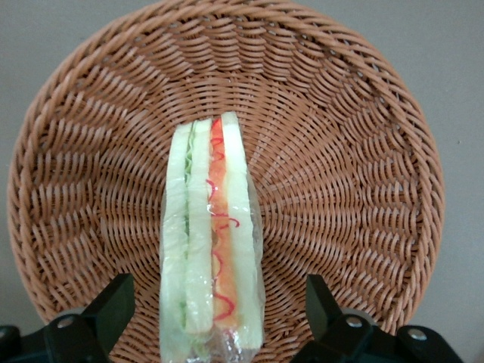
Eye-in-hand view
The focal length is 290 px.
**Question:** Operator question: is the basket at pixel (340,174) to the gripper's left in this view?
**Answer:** No.

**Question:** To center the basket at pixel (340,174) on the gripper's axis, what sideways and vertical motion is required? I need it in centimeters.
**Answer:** 9.0 centimetres to the right and 4.9 centimetres up.

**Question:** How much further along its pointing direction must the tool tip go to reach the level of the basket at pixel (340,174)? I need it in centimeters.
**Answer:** Approximately 8.1 centimetres.

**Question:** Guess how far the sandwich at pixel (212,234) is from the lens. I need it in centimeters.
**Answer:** Approximately 15.2 centimetres.

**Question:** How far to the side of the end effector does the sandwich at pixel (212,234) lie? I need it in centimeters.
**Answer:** 0.4 centimetres to the left.

